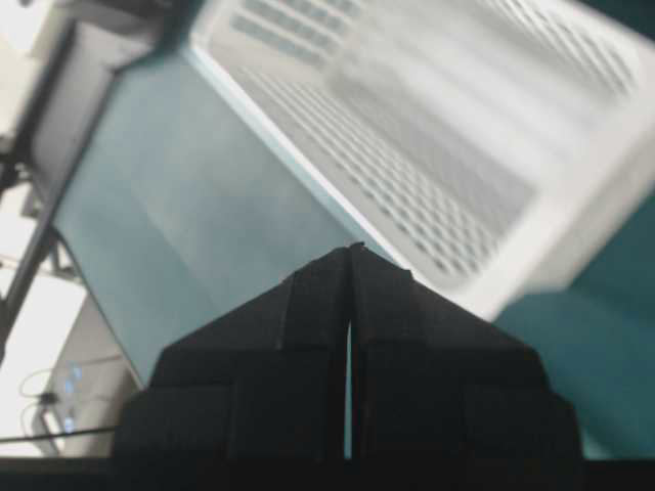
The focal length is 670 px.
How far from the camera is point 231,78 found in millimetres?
429

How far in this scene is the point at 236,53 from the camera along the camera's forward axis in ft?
1.559

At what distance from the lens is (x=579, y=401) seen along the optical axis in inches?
14.42

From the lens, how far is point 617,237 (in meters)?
0.362

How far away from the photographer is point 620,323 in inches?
14.05

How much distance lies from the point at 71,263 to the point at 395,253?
54.0 centimetres

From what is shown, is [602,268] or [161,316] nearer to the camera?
[602,268]

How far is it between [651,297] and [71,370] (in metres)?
0.975

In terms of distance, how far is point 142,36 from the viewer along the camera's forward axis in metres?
0.663

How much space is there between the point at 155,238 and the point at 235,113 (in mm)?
151

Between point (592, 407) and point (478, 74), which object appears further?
point (478, 74)

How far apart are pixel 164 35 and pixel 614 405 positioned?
0.534 metres

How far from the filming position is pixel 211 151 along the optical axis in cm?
59.9

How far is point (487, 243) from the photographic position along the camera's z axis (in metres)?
0.400

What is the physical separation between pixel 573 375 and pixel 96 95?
1.908 ft

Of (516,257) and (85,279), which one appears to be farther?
(85,279)

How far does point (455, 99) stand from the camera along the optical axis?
439mm

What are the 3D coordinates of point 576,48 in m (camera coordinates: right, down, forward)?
(0.128, -0.104, 0.335)

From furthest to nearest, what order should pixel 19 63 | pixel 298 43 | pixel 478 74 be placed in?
pixel 19 63 > pixel 298 43 > pixel 478 74

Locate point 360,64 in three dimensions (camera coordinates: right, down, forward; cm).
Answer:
(2.8, -14.2, 49.6)

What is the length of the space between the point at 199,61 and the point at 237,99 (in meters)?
0.077

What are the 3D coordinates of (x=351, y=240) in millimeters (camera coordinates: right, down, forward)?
(20, -10, 479)

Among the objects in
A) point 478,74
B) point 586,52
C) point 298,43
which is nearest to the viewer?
point 586,52
